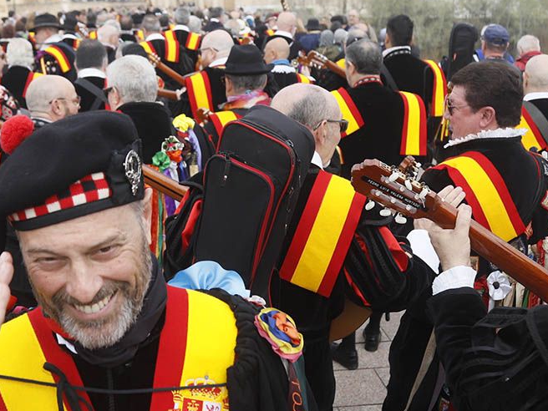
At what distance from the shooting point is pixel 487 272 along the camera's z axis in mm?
3347

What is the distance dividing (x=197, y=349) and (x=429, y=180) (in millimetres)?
1983

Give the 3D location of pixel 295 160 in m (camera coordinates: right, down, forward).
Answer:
(0.08, -0.18, 2.79)

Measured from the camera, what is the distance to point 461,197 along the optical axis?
2.46 metres

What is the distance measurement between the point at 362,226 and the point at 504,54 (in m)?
5.46

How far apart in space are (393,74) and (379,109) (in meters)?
1.32

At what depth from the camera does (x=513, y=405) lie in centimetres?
188

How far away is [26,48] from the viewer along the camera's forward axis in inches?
296

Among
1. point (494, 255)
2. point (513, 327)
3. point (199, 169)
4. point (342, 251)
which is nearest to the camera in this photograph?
point (513, 327)

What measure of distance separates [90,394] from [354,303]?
6.03ft

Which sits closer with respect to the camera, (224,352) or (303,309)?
(224,352)

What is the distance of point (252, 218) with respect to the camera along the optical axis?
2.73 metres

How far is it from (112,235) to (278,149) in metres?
1.22

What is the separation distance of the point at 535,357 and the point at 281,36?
27.1 ft

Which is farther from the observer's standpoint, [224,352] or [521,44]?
[521,44]

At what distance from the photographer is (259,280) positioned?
2.84 metres

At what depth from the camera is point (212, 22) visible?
1424 centimetres

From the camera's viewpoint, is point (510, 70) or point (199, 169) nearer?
point (510, 70)

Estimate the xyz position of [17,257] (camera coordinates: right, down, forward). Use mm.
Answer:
(-1228, 252, 3283)

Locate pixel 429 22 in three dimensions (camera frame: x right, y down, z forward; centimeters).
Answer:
(700, -834, 3291)

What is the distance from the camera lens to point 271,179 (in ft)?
8.95

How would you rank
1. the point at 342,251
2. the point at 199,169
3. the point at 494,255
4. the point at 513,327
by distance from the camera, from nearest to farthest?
1. the point at 513,327
2. the point at 494,255
3. the point at 342,251
4. the point at 199,169

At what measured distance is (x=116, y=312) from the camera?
1631 mm
